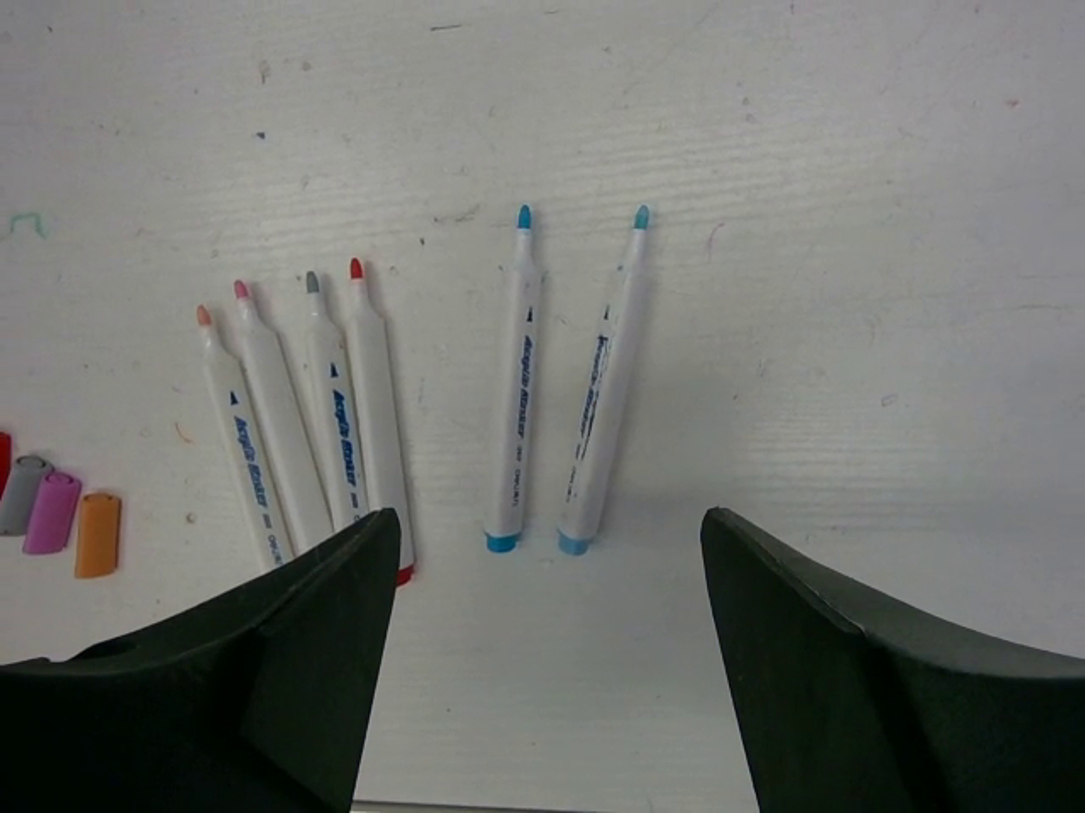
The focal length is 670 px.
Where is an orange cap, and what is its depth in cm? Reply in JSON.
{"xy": [97, 534], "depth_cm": 24.6}
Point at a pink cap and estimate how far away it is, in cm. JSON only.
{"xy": [51, 510], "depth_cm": 24.7}
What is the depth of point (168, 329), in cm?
23.7
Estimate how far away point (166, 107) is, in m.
0.225
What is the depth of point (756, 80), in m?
0.198
